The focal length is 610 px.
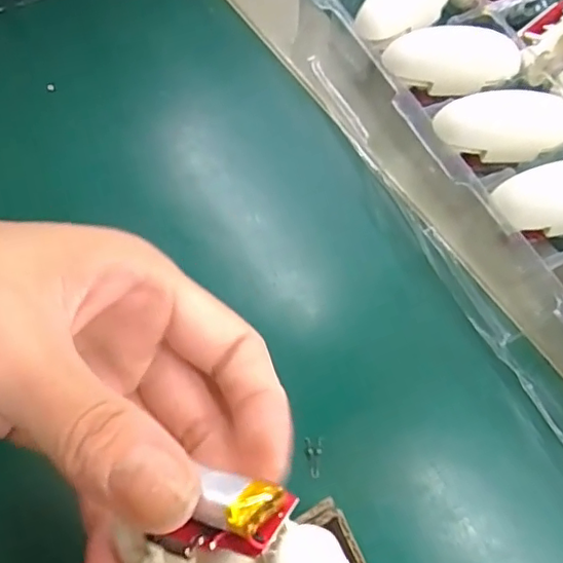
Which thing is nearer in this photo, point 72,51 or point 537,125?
point 537,125

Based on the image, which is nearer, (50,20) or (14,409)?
(14,409)

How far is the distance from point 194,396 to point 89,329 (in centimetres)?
3.6

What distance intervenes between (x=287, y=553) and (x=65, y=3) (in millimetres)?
338

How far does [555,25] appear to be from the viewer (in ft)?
1.004

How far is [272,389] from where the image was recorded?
0.168 metres

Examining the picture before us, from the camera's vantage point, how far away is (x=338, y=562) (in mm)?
129

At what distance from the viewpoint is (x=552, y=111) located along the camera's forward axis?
26.7 cm

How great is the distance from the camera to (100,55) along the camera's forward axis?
390 mm

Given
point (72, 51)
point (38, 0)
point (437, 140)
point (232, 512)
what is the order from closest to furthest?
point (232, 512) → point (437, 140) → point (38, 0) → point (72, 51)

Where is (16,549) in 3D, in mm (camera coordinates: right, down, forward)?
(-129, 131, 295)

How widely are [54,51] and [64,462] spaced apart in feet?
1.062

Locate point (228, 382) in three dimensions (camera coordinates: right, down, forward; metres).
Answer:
(-0.015, 0.029, 0.172)

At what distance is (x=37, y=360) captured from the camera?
13.1cm

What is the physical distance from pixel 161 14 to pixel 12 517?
28.5 cm

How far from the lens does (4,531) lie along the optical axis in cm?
29.3

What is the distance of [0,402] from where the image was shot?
5.10 inches

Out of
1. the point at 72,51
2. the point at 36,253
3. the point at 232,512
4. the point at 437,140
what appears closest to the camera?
the point at 232,512

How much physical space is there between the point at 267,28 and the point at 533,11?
14.3 cm

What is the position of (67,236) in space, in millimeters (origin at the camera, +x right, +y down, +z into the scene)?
(-58, -12, 163)

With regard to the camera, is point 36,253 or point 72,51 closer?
point 36,253

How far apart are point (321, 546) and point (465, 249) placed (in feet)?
0.617

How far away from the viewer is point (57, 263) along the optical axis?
15.6 centimetres
